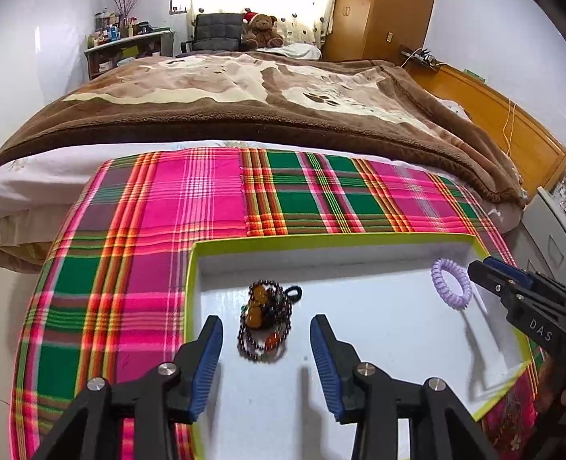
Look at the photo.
Input: Quick one: depth of the spot at 442,180?
[A] 34 centimeters
[B] 63 centimeters
Output: A
Input: From where the camera stands, is the spot at 62,280 or the spot at 346,92 closer?
[A] the spot at 346,92
[B] the spot at 62,280
Output: B
Input: Has the spot at 135,285 got more than 20 centimeters of space between it and the camera?
[A] Yes
[B] No
Output: B
Input: Is the spot at 151,380 more distant from the camera than 10 centimeters?
[A] No
[B] Yes
Output: A
Input: distance from camera to the spot at 162,227?
[A] 5 centimeters
[B] 37 centimeters
[C] 10 centimeters
[D] 19 centimeters
Output: D
Input: So how far away from us is the spot at 390,241 in this picture?
[A] 9 centimeters
[B] 13 centimeters
[C] 19 centimeters
Output: C
